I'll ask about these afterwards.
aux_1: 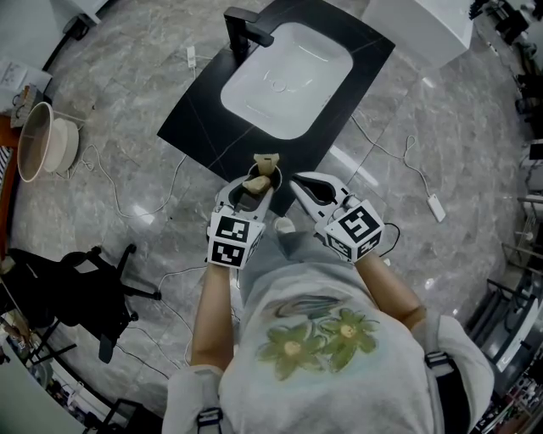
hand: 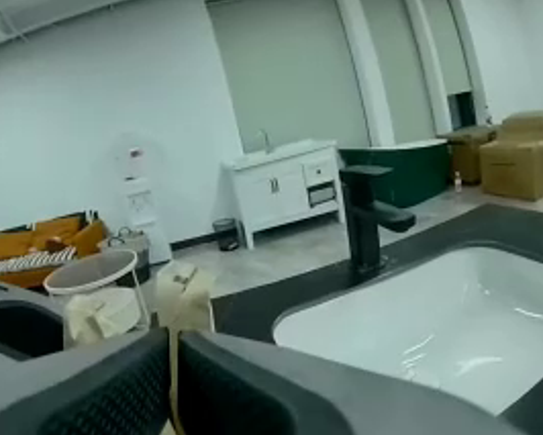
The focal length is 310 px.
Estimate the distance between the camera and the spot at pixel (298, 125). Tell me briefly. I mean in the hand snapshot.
Its depth is about 3.65m.

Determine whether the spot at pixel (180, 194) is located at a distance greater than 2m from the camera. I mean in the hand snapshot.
yes

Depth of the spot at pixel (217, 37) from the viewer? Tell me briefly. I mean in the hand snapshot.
3.11m or so.

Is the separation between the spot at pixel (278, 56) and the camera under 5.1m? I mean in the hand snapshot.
yes

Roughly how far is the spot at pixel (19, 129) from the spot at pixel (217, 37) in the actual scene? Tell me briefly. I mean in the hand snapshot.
roughly 2.53m

